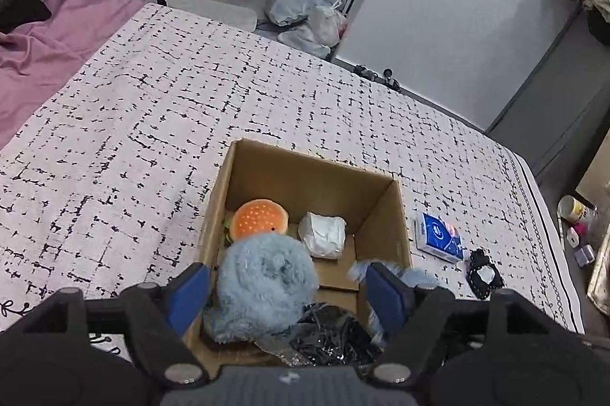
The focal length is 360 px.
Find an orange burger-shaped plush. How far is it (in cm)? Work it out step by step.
Pixel: (259, 215)
Endpoints: (230, 222), (287, 214)
Apparent size = sqrt((287 - 230)^2 + (222 - 214)^2) = 58 px
Real size ≈ 5.4 cm
Distance = focal length * real size / apparent size = 360 * 5.4 / 58 = 33.5 cm
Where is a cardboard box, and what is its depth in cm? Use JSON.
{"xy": [302, 183], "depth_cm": 32.7}
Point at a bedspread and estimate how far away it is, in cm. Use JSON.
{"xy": [94, 198], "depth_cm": 30.2}
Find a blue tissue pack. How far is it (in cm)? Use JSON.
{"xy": [437, 237], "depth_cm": 42.0}
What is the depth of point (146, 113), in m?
0.42
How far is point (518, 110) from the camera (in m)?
1.46
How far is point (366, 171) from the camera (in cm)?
31.5
